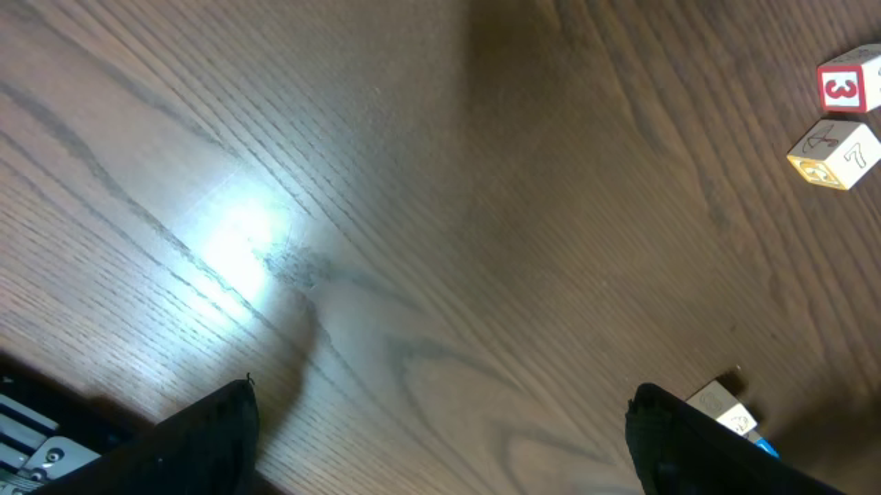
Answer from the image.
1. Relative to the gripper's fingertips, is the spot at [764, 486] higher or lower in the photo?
Lower.
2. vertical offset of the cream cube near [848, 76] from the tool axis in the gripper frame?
4.8 cm up.
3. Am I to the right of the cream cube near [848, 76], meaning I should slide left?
Nope.
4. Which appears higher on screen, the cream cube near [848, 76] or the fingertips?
The cream cube near [848, 76].
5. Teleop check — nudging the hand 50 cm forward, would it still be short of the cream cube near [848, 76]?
Nope.
